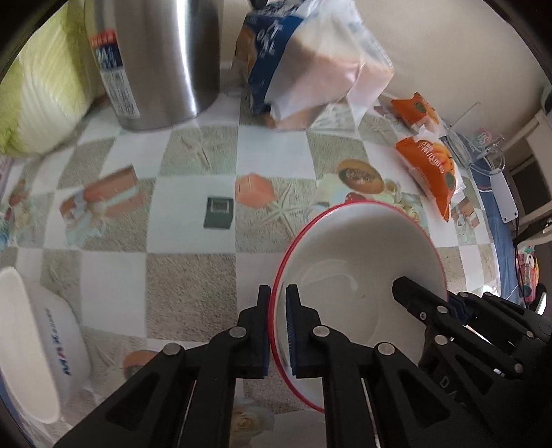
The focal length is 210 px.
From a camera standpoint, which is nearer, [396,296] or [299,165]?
[396,296]

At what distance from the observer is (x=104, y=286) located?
0.391 ft

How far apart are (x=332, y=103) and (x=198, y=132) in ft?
0.405

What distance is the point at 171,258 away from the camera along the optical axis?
0.137 metres

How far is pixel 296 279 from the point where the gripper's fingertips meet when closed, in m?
0.022

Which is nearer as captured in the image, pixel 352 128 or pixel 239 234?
pixel 239 234

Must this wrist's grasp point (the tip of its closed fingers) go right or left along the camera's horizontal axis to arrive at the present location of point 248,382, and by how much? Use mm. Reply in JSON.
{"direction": "left", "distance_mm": 18}

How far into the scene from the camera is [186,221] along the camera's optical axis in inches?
5.76

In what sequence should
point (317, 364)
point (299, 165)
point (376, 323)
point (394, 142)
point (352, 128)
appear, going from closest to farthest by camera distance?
1. point (317, 364)
2. point (376, 323)
3. point (299, 165)
4. point (352, 128)
5. point (394, 142)

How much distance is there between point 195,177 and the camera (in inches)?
6.19

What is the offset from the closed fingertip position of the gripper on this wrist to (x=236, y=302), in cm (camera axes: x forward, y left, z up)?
(0.7, 2.6, -0.9)

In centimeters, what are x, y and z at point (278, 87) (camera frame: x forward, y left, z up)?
(12.7, -0.3, 11.0)

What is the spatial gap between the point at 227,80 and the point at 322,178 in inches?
6.82

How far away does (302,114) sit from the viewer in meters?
0.164

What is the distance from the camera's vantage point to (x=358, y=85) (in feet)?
0.415

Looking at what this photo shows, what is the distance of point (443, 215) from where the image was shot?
7.22 inches

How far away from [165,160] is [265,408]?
0.705ft

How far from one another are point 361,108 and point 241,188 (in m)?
0.134

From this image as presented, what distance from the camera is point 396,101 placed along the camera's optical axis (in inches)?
8.74

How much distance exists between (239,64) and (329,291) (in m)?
0.252

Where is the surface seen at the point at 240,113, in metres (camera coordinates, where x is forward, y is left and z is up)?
(0.188, 0.035, 0.126)

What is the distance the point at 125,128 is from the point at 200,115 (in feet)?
0.282

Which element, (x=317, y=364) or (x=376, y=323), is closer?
(x=317, y=364)

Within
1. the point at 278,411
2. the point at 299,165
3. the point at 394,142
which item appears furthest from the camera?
the point at 394,142

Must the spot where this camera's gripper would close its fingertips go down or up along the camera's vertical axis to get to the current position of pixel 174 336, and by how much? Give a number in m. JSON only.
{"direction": "down", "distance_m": 0.034}

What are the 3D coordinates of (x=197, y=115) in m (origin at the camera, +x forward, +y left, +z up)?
(0.179, 0.079, 0.124)

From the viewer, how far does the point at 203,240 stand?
0.145m
